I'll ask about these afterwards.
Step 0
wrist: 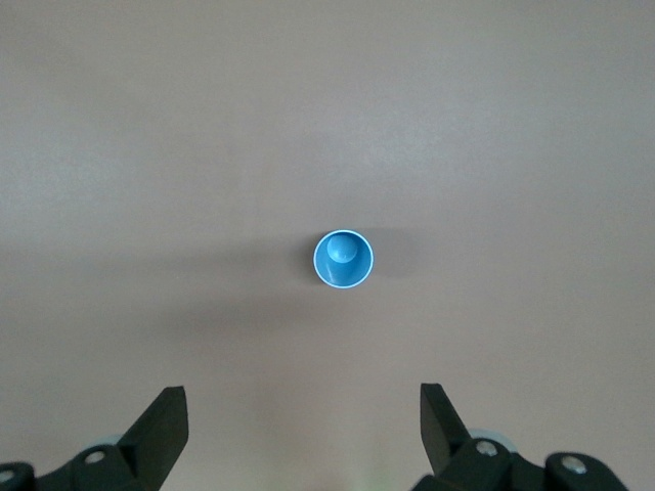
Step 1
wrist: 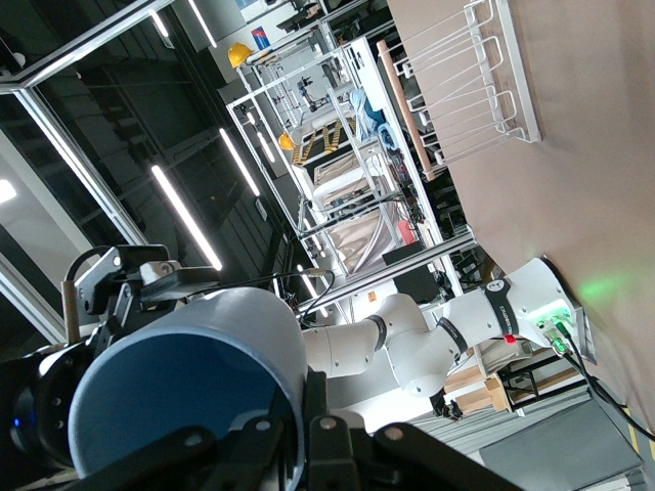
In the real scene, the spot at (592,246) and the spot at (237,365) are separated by 25.7 inches, point to point.
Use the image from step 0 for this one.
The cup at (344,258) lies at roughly 24.4 inches from the camera.
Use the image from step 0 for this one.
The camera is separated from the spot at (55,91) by 23.9 inches.
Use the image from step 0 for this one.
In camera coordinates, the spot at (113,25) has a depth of 23.2 inches.
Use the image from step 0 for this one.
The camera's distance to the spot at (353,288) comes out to 25.2 inches.
